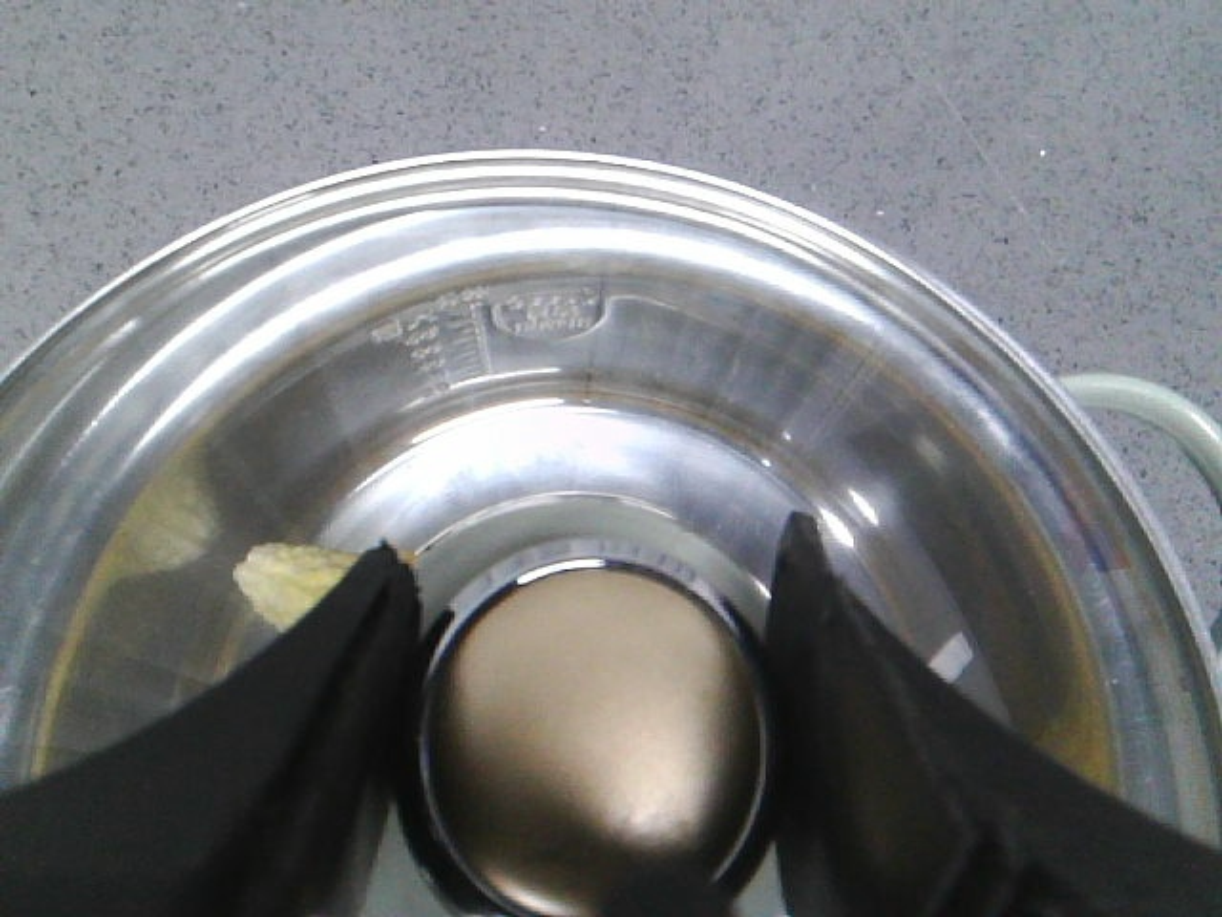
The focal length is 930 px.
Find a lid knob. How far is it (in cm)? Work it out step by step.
Position in the image: (596, 734)
Opposite edges: (426, 792), (760, 685)
Span in pixels = sqrt((760 - 426)^2 + (792 - 685)^2) = 351 px
Real span ≈ 3.8 cm
Depth = focal length * real span / span in pixels = 930 * 3.8 / 351 = 10.1 cm
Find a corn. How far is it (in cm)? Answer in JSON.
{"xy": [296, 579], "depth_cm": 22.9}
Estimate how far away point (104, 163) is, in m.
0.346
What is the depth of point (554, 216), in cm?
20.2
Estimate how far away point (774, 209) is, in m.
0.204
